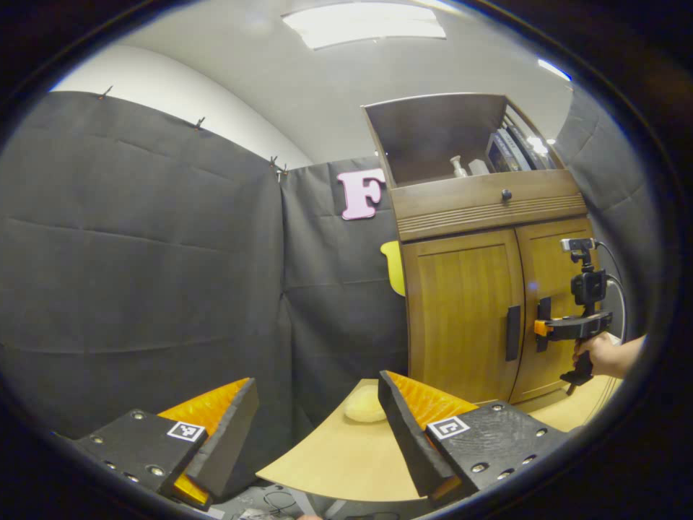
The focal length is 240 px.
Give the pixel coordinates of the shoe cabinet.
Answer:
(488, 288)

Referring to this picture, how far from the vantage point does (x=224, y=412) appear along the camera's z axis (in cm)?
7.1

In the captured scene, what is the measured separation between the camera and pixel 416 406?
0.268 ft

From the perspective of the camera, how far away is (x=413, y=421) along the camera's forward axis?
0.070 m

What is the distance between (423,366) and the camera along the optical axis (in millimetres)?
366

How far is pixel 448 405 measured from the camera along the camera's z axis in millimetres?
78

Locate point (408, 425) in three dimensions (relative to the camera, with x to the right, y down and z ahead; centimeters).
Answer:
(2.8, 7.4, 6.8)

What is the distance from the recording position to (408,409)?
8.0 centimetres

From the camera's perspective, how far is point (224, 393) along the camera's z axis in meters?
0.087

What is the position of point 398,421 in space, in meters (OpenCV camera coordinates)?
(0.027, 0.080, 0.077)

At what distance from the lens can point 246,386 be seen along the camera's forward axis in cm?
10.2
